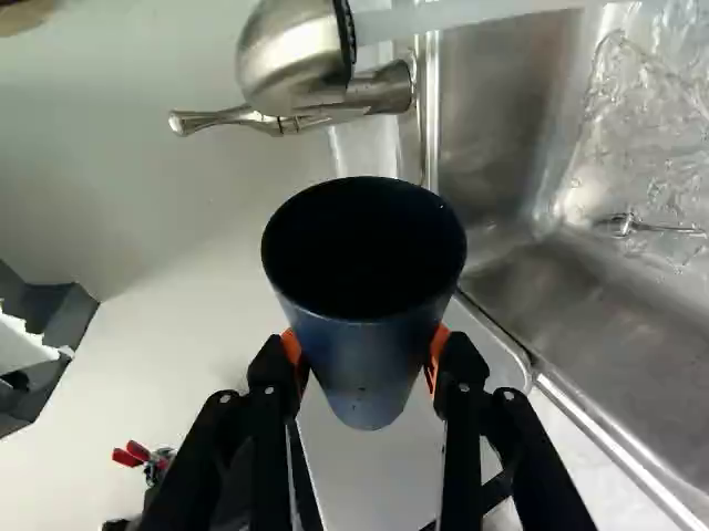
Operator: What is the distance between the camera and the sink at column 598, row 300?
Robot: approximately 352 millimetres
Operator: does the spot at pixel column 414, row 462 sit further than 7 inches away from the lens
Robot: yes
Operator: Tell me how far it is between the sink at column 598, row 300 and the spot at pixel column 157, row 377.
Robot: approximately 771 millimetres
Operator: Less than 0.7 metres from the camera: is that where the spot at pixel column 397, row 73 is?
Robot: yes
